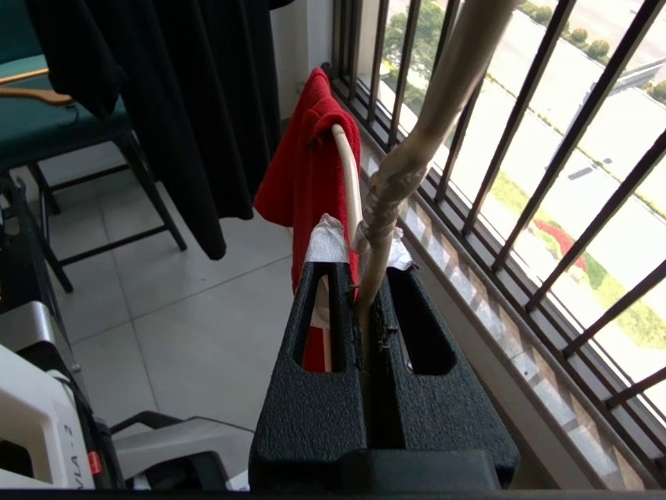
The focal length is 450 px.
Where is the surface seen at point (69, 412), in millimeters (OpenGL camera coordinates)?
(-265, -163, -436)

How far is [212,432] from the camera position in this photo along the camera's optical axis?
101.7 cm

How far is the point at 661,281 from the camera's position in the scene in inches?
30.76

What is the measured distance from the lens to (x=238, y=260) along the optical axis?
1636 mm

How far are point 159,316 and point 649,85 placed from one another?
1448 mm

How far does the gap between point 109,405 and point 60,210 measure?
0.935 meters

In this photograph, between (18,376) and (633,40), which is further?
(633,40)

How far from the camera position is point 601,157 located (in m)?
0.814

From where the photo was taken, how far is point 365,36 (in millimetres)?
1503

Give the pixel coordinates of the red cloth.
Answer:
[304, 173]

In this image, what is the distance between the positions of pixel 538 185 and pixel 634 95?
0.240 metres

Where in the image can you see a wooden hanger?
(20, 94)

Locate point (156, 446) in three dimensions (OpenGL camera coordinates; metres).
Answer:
(-0.402, -0.446, -0.995)

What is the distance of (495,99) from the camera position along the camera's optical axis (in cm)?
100.2

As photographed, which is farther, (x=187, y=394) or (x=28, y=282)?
(x=187, y=394)

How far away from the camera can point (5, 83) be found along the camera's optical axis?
1.230 meters

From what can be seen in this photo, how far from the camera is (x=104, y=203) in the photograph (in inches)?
73.08

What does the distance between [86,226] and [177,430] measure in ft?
3.688

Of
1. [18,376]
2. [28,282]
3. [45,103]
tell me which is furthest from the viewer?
[45,103]
